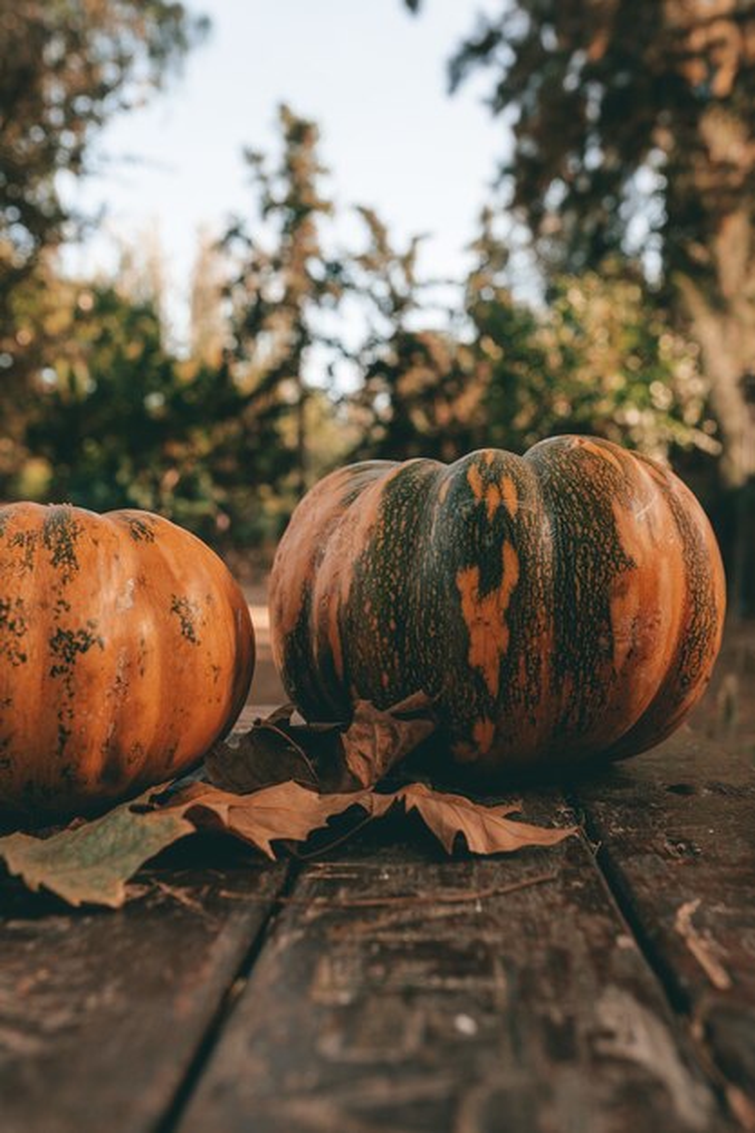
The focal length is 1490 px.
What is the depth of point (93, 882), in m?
0.614
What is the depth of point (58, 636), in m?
0.723
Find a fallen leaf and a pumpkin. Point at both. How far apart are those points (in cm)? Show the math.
Fallen leaf: at (321, 748), depth ≈ 77.6 cm
Pumpkin: at (506, 599), depth ≈ 78.8 cm
Gap across the image ≈ 12.4 cm
Depth gap = 78.8 - 77.6 = 1.2 cm
Distance = √(gap across the image² + depth gap²) = √(12.4² + 1.2²) = 12.5 cm
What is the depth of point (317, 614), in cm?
85.1
